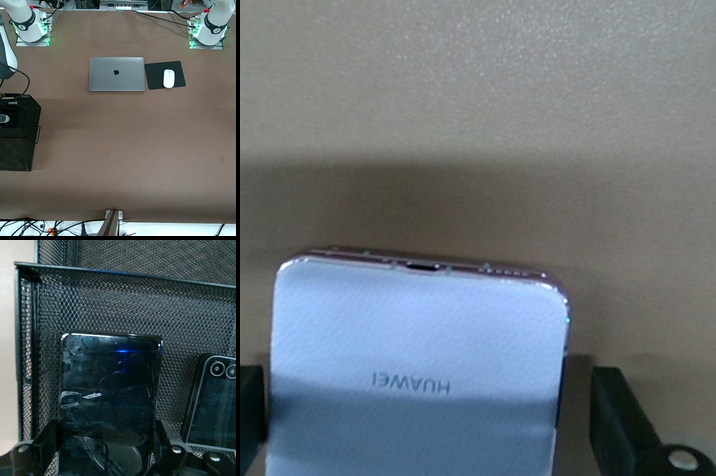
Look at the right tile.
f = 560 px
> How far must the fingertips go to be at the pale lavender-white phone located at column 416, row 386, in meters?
0.028 m, roughly.
